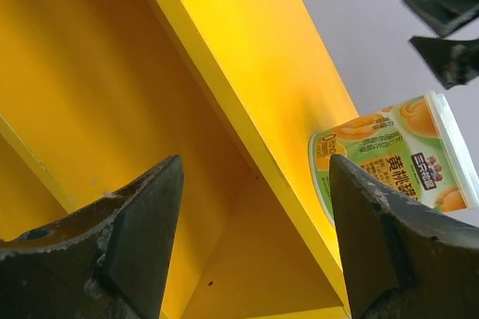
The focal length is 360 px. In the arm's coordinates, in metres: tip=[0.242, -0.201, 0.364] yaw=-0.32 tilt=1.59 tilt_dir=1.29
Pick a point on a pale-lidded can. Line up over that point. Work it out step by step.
Pale-lidded can: at (409, 143)
Going straight down, the gripper lands at: (26, 251)
Gap right in the image ~ 0.084 m
Gap up in the image ~ 0.040 m
Image right, in the arm's axes = (cos(yaw), sin(yaw)) = (cos(-0.32), sin(-0.32)) = (0.949, -0.315)
Image up, in the arm's axes = (-sin(yaw), cos(yaw)) = (0.315, 0.949)
Move = gap right * image right + gap up * image up = 0.084 * (0.949, -0.315) + 0.040 * (0.315, 0.949) = (0.092, 0.011) m
New position = tip + move = (0.242, -0.201) + (0.092, 0.011) = (0.334, -0.190) m
Length of the move = sqrt(0.092**2 + 0.011**2) = 0.093 m
Lined up before the move (within 0.02 m)? 0.093 >= 0.02, so no
